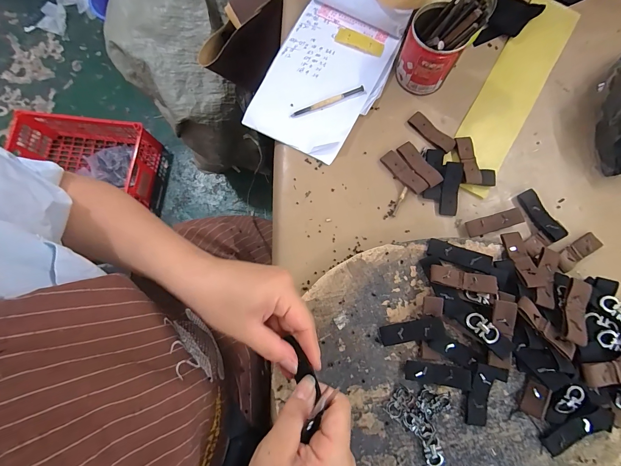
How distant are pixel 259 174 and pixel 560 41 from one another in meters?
0.855

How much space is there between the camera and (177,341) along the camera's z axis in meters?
0.255

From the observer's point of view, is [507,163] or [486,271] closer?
[486,271]

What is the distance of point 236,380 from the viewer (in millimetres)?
330

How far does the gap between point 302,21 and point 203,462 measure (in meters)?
0.509

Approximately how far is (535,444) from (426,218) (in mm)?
248

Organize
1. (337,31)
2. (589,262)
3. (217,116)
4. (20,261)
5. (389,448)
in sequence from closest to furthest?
(20,261)
(389,448)
(589,262)
(337,31)
(217,116)

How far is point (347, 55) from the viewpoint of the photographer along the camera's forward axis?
37.5cm

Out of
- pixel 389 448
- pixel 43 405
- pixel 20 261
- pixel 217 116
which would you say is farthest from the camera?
pixel 217 116

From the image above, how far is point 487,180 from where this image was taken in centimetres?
34.2

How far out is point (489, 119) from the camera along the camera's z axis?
36.7 centimetres

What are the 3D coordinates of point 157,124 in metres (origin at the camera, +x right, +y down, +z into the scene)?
(-0.635, -0.448, 1.203)

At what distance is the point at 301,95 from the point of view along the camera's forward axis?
14.58 inches

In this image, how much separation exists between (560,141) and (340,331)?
0.359 meters

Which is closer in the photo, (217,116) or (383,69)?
(383,69)

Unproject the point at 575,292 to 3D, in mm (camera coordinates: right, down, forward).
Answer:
(262, 59, 287)

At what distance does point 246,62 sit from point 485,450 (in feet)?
2.205

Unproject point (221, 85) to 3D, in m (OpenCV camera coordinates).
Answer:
(-0.227, -0.377, 0.742)

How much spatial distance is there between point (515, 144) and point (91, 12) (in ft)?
5.930

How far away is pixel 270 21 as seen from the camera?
0.484m

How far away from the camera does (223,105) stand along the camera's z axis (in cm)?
75.7

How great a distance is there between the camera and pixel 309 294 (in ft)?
1.029

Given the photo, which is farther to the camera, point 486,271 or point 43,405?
point 486,271
